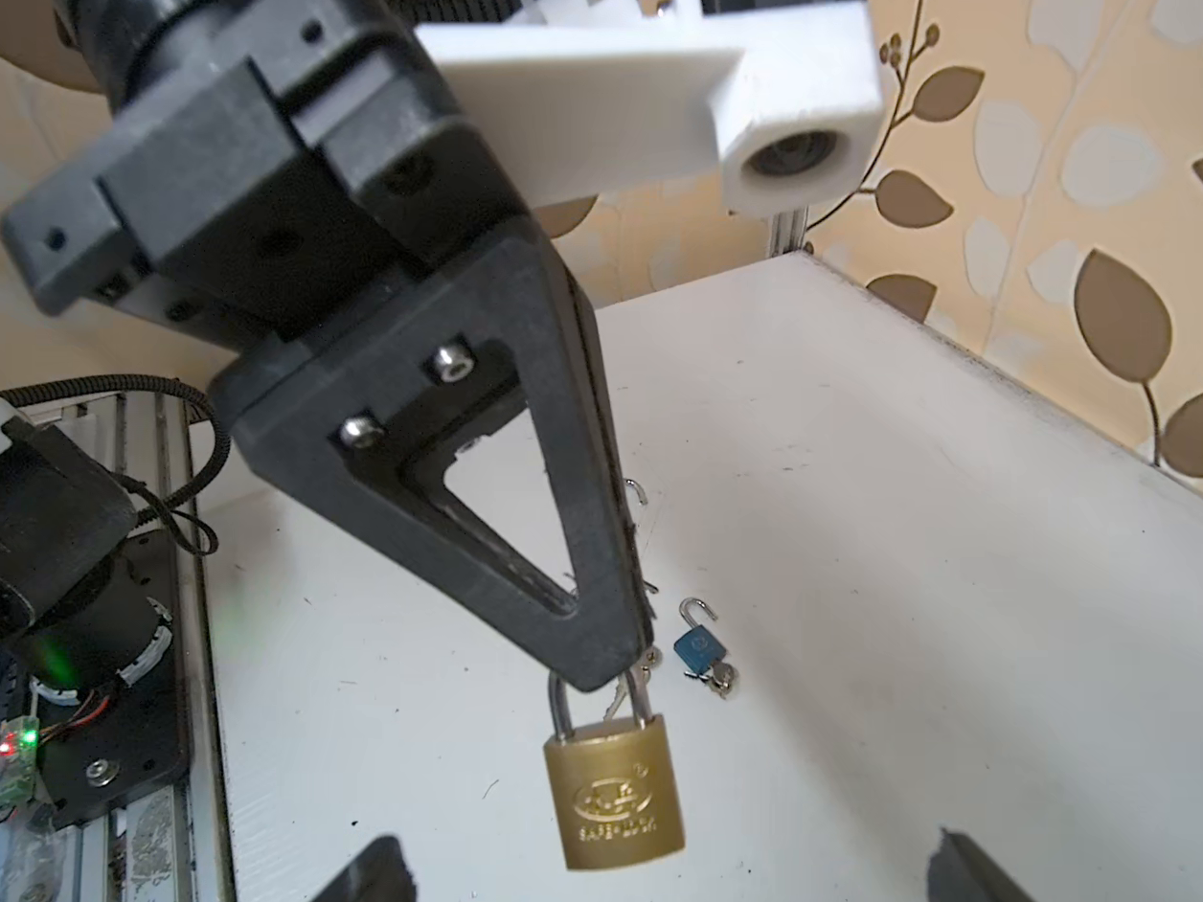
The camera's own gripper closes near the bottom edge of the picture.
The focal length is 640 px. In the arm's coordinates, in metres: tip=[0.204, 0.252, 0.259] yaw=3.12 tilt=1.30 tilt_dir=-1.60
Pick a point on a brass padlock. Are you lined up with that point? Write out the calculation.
Brass padlock: at (614, 799)
Where the gripper would land, going straight down: below the picture
Gap right in the picture ~ -0.009 m
Gap up in the picture ~ 0.021 m
Picture right, in the arm's axes = (cos(yaw), sin(yaw)) = (cos(3.12), sin(3.12)) = (-1.000, 0.022)
Picture up, in the arm's axes = (-sin(yaw), cos(yaw)) = (-0.022, -1.000)
Move = gap right * picture right + gap up * picture up = -0.009 * (-1.000, 0.022) + 0.021 * (-0.022, -1.000) = (0.009, -0.021) m
Goal = tip + move = (0.204, 0.252) + (0.009, -0.021) = (0.213, 0.231) m
Distance to move = sqrt(0.009**2 + (-0.021)**2) = 0.023 m
Lined up (within 0.02 m)? 0.023 >= 0.02, so no
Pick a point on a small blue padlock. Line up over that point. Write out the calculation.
Small blue padlock: at (698, 647)
Where the gripper would land, going straight down: below the picture
Gap right in the picture ~ 0.029 m
Gap up in the picture ~ 0.209 m
Picture right, in the arm's axes = (cos(yaw), sin(yaw)) = (cos(3.12), sin(3.12)) = (-1.000, 0.022)
Picture up, in the arm's axes = (-sin(yaw), cos(yaw)) = (-0.022, -1.000)
Move = gap right * picture right + gap up * picture up = 0.029 * (-1.000, 0.022) + 0.209 * (-0.022, -1.000) = (-0.034, -0.208) m
Goal = tip + move = (0.204, 0.252) + (-0.034, -0.208) = (0.170, 0.044) m
Distance to move = sqrt((-0.034)**2 + (-0.208)**2) = 0.211 m
Lined up to begin with (within 0.02 m)? 0.211 >= 0.02, so no
